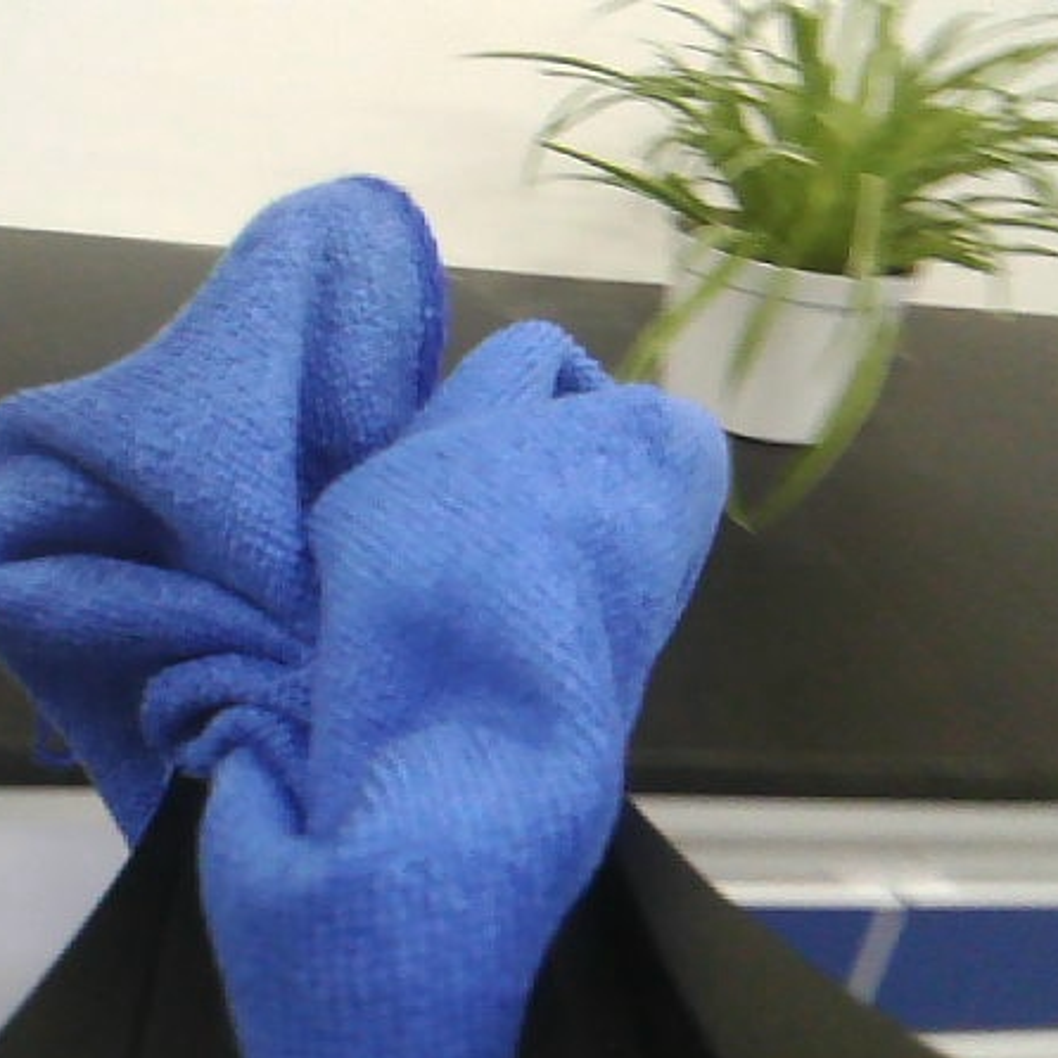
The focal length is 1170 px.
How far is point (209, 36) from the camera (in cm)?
105.2
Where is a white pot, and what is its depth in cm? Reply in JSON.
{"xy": [774, 364], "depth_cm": 82.9}
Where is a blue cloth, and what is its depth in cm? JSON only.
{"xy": [340, 644], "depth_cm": 9.1}
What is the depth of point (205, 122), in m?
1.09
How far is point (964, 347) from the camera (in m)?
1.14
